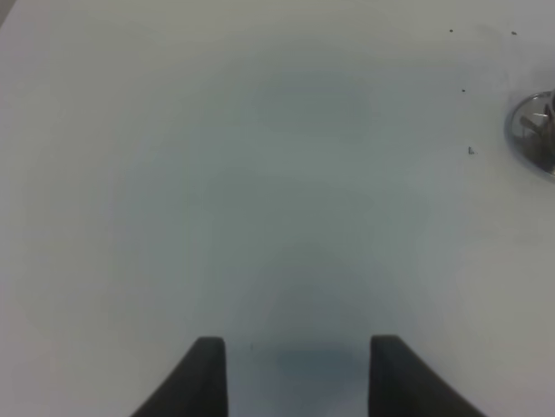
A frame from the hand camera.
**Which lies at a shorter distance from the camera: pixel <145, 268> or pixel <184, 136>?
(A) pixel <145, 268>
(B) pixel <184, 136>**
(A) pixel <145, 268>

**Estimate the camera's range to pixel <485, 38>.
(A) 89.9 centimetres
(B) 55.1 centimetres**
(B) 55.1 centimetres

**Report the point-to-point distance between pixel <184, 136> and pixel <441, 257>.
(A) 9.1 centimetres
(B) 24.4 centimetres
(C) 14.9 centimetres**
(B) 24.4 centimetres

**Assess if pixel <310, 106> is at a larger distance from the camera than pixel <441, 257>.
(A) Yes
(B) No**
(A) Yes

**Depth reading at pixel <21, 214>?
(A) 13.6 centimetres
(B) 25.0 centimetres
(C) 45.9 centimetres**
(C) 45.9 centimetres

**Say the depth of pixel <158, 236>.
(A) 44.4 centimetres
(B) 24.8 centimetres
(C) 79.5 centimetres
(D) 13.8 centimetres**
(A) 44.4 centimetres

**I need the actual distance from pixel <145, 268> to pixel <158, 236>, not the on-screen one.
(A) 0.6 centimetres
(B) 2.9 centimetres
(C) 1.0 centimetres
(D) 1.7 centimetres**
(B) 2.9 centimetres

